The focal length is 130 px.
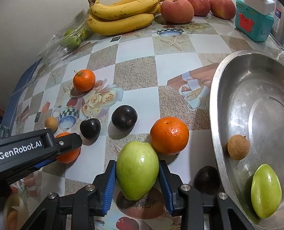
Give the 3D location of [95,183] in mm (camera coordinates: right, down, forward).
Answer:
(-32, 47, 75)

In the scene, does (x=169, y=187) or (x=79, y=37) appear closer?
(x=169, y=187)

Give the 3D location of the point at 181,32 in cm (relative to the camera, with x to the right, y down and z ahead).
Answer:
(7.9, -16.4, 20.5)

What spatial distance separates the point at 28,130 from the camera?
216mm

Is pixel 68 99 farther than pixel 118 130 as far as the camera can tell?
Yes

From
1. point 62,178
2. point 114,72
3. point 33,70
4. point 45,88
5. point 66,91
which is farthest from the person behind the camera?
point 33,70

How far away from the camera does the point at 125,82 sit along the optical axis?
183mm

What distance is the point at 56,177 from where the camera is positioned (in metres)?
0.147

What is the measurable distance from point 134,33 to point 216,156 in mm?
272

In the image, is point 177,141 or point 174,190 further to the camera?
point 177,141

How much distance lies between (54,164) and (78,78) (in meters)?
0.141

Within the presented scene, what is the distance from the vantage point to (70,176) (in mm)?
143

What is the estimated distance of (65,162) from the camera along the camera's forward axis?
0.134m

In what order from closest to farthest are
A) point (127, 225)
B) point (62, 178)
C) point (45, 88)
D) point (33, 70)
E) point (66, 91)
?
point (127, 225) → point (62, 178) → point (66, 91) → point (45, 88) → point (33, 70)

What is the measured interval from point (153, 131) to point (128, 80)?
0.323ft

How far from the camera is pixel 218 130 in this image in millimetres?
93

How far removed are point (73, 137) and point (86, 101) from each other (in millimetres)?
72

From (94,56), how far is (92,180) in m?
0.231

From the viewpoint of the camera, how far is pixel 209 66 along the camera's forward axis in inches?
6.26

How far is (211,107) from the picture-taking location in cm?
10.3

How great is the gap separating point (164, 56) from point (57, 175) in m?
0.244

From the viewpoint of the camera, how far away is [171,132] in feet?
0.347

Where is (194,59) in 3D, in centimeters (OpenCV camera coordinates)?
(7.8, -8.5, 16.9)
